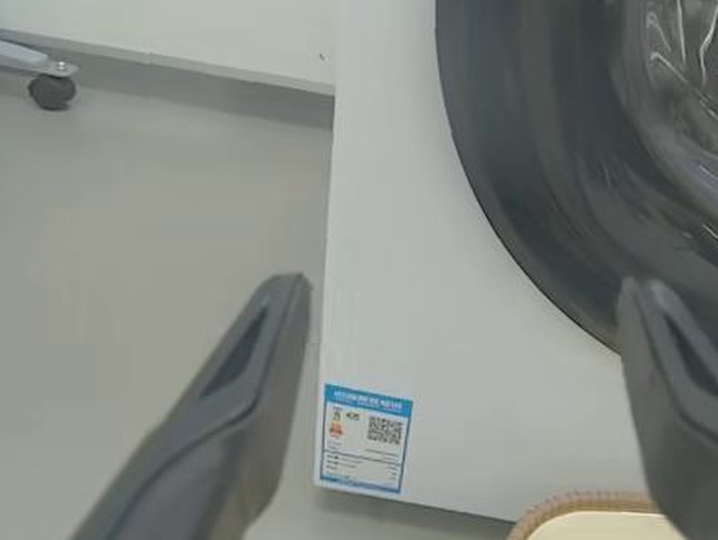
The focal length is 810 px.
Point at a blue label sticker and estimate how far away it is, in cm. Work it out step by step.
Position in the image: (366, 422)
Edge pixels: (321, 433), (407, 446)
Size in pixels = √((407 - 321)² + (446 - 433)²) = 87 px
True size ≈ 6.4 cm
Distance = focal length · true size / size in pixels = 810 · 6.4 / 87 = 59.6 cm
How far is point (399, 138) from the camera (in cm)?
46.8
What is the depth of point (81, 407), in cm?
70.5
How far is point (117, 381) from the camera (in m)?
0.737
